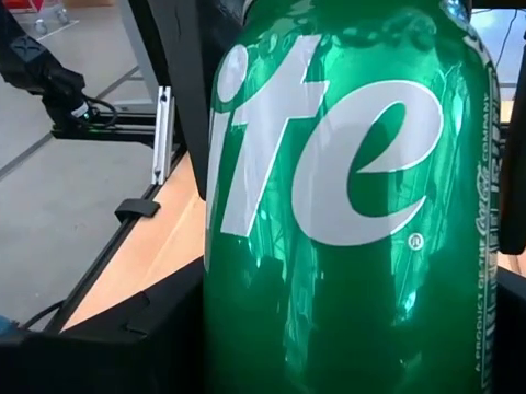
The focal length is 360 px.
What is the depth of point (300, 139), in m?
0.060
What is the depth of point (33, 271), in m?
1.421
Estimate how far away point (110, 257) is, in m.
0.443
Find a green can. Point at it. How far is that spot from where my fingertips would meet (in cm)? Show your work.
Where the fingertips would meet: at (340, 260), depth ≈ 10.9 cm
Green can: at (355, 165), depth ≈ 5.8 cm
Ahead = object depth - fingertip depth = 5.8 - 10.9 = -5.1 cm
Right of the fingertips ≈ -0.2 cm
Down from the fingertips ≈ -2.4 cm
Straight-line distance = sqrt(ahead^2 + right^2 + down^2) = sqrt((-5.1)^2 + (-0.2)^2 + (-2.4)^2) = 5.6 cm
